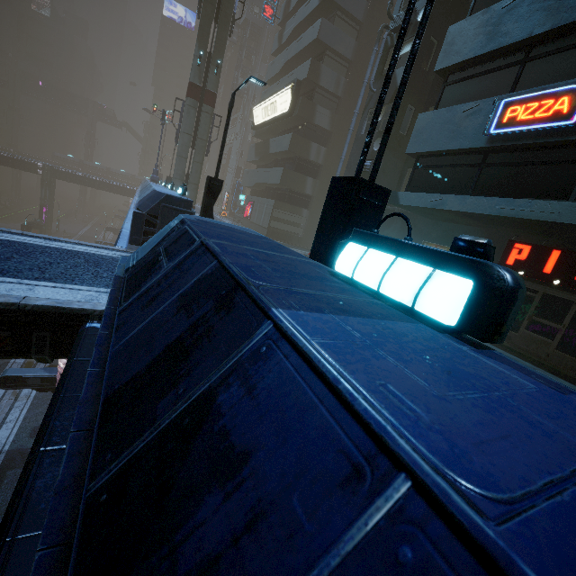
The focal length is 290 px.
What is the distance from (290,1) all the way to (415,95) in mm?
26748

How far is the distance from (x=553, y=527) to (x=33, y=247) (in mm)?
9511

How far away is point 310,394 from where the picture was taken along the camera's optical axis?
2.53 feet

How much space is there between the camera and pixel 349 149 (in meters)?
28.7

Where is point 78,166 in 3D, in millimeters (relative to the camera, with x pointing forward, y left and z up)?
(74250, 53947, 31440)

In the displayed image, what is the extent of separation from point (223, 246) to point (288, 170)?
26.6m

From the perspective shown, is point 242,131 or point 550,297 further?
point 242,131

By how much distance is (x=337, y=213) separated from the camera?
3688 mm

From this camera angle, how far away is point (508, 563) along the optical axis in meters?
0.40

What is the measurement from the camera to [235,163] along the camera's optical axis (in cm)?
5031

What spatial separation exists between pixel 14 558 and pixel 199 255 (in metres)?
2.30

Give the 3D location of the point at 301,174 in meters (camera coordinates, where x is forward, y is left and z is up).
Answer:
(27.38, -1.24, 10.82)

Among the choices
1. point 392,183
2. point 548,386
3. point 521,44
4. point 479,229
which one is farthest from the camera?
point 392,183

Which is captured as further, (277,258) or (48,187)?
(48,187)

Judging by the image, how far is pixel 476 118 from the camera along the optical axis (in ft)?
30.5

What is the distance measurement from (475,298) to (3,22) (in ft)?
438

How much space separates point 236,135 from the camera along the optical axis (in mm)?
52531

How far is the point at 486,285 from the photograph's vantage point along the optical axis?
1409 millimetres

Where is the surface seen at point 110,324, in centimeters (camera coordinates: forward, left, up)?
(232, 143, -29)

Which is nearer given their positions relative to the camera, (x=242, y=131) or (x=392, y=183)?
(x=392, y=183)

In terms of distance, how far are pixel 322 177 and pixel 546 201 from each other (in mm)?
22980

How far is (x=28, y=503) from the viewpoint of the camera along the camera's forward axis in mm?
2160

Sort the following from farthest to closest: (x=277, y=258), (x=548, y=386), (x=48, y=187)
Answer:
(x=48, y=187) > (x=277, y=258) > (x=548, y=386)
